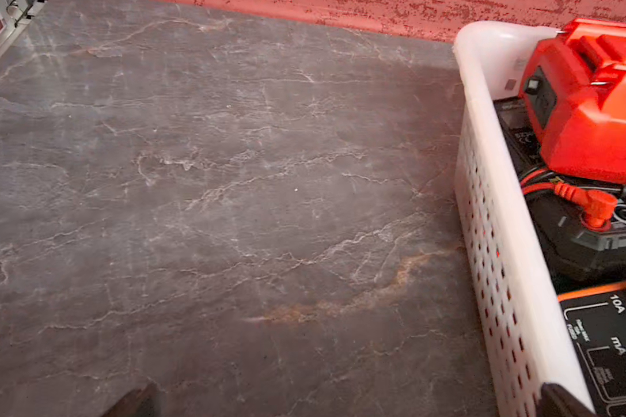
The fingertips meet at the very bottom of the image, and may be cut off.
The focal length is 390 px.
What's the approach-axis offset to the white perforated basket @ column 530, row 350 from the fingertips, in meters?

0.025 meters.

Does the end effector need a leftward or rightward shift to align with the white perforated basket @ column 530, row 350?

Right.

